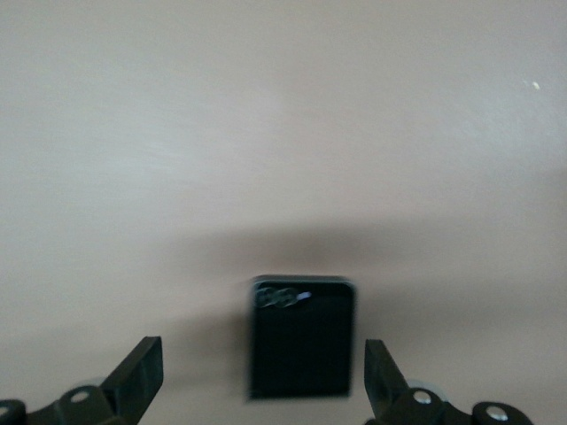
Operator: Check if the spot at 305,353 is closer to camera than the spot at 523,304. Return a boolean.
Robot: true
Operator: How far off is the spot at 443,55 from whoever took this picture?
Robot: 24.0 cm
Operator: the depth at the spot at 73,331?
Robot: 22.6 cm
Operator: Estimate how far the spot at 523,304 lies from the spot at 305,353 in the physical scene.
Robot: 17.6 cm
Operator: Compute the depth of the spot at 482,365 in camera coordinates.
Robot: 26.3 cm
